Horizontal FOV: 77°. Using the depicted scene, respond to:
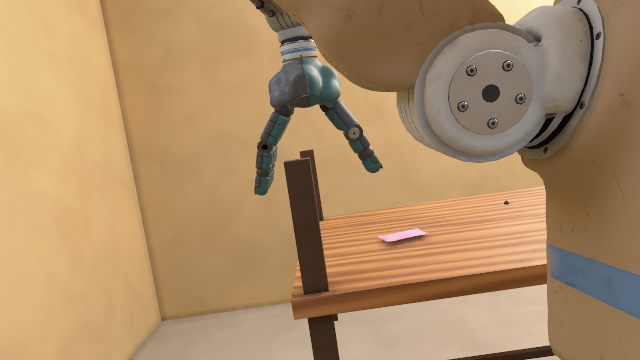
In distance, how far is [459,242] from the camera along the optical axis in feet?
3.536

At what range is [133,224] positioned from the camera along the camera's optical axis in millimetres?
2650

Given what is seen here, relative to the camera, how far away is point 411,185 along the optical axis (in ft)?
9.080

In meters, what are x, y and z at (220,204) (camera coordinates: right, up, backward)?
(-0.686, -0.169, -2.772)

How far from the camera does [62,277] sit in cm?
189.2

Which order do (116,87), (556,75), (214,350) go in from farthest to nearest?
(116,87) → (214,350) → (556,75)

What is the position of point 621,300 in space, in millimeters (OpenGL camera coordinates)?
(221, -88, -295)

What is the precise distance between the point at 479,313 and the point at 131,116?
251.7 cm

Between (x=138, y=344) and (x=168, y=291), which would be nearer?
(x=138, y=344)

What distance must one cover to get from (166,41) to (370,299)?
2430mm

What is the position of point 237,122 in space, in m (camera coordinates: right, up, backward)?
(-0.557, 0.389, -2.717)

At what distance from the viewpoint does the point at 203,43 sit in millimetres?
2664

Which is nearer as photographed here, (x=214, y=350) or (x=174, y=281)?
(x=214, y=350)

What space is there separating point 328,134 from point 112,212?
1.432 m

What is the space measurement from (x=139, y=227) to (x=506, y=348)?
2.314 m

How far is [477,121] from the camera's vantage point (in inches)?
11.30

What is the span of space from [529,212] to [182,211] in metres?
2.203

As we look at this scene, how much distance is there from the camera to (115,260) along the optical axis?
2.370m

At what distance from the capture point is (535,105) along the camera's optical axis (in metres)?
0.287

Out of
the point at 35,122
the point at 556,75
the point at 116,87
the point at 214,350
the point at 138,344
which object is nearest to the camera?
the point at 556,75

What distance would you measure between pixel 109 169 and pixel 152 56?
806mm

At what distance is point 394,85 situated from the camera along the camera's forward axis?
0.983 feet

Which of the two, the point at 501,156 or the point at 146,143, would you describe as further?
the point at 146,143
